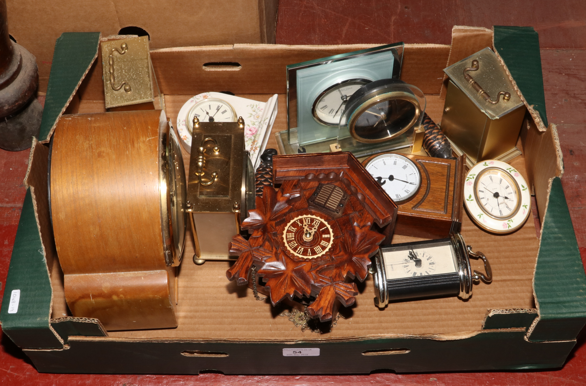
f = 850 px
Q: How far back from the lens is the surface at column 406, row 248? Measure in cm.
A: Roughly 95.4 centimeters from the viewpoint.
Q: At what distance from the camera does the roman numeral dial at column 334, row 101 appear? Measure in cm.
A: 101.5 centimeters from the camera.
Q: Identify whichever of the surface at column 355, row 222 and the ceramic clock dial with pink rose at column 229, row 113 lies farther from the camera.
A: The ceramic clock dial with pink rose at column 229, row 113 is further.
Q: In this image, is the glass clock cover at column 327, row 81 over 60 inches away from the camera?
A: Nope
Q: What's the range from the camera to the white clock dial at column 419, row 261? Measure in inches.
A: Around 37.3 inches.
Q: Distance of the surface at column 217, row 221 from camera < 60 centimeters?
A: Nope
